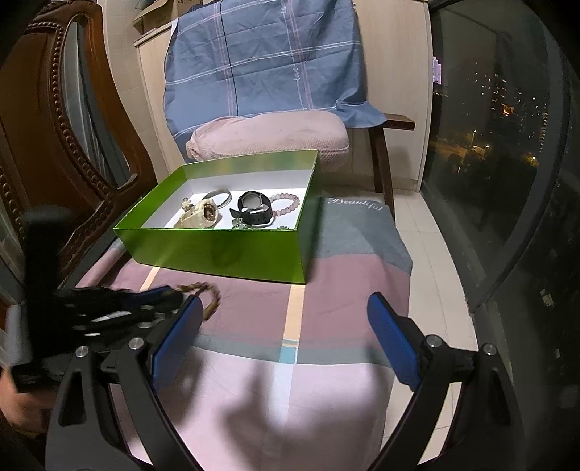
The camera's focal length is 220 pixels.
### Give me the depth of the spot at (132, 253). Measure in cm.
I'd estimate 28.2 cm.

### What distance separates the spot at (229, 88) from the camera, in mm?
That's 839 mm.

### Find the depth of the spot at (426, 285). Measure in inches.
It's about 26.5 in away.

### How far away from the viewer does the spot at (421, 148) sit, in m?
Somewhere near 0.935 m.

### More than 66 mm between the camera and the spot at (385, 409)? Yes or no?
Yes

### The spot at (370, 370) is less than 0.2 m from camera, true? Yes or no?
Yes

